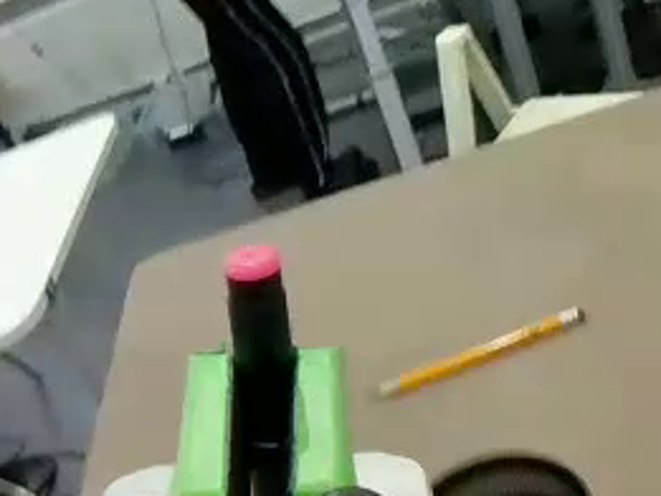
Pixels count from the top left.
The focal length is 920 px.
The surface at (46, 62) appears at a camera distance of 4.02 m.
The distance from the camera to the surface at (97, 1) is 3.91 m.
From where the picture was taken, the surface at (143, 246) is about 3.16 m away.
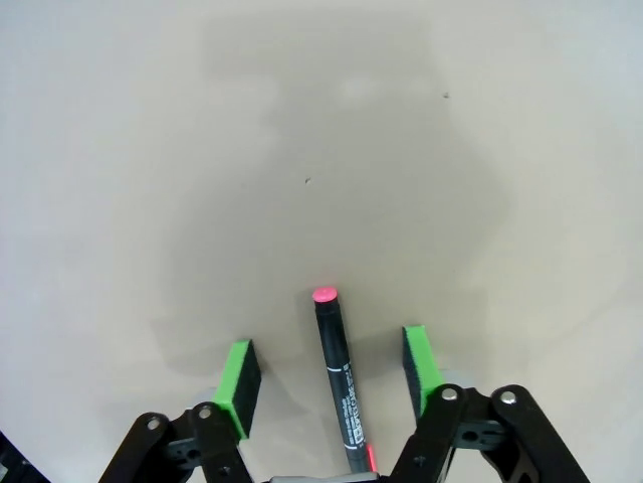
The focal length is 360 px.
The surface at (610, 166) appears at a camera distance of 0.12 m.
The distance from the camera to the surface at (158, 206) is 0.13 m.
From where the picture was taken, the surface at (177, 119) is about 0.12 m away.
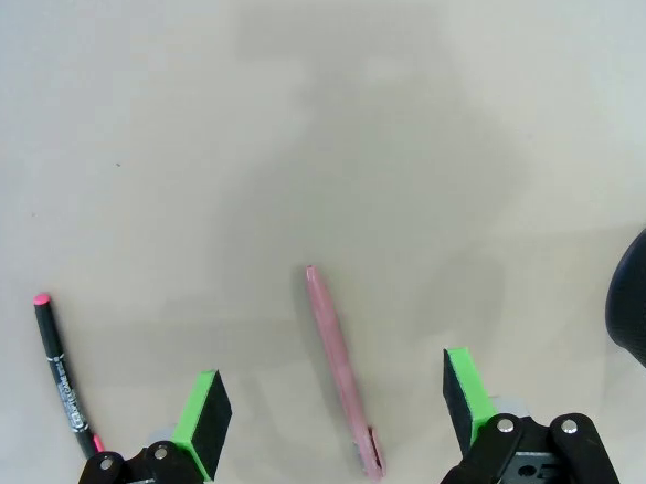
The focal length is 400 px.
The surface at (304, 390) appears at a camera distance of 0.19 m.
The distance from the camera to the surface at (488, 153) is 0.15 m.
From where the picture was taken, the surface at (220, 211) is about 0.16 m away.
